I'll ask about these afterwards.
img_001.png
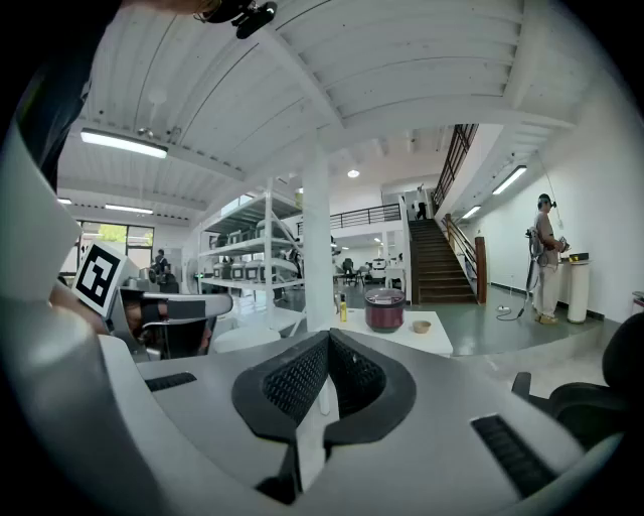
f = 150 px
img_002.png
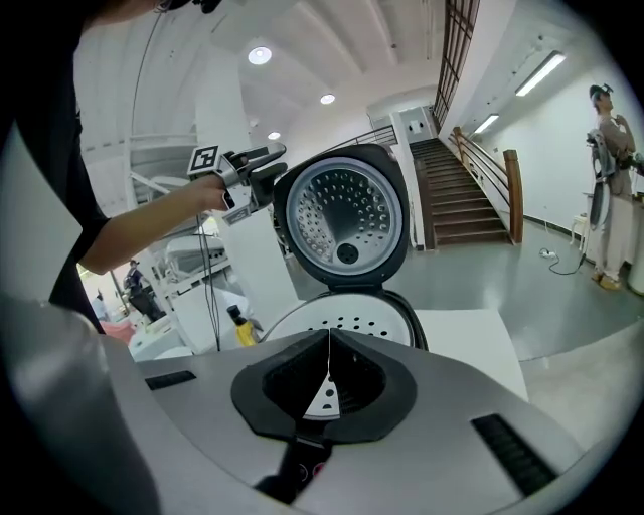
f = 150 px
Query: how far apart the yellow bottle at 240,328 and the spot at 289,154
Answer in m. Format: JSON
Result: {"value_m": 8.25}
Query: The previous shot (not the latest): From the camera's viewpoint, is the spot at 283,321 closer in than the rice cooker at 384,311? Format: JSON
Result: {"value": false}
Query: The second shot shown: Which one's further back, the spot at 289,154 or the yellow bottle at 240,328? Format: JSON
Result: {"value": "spot at 289,154"}
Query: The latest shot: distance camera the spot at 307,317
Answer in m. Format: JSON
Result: {"value_m": 0.31}
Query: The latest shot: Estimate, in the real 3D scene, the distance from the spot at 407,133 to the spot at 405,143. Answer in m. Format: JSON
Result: {"value_m": 5.72}
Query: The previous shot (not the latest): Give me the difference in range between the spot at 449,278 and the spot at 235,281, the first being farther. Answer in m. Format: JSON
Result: {"value_m": 1.34}
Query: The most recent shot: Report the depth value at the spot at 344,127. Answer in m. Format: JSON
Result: {"value_m": 5.38}
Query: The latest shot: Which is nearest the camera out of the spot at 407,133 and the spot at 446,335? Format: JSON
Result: {"value": "spot at 446,335"}
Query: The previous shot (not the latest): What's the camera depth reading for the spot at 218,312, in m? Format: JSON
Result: {"value_m": 0.13}
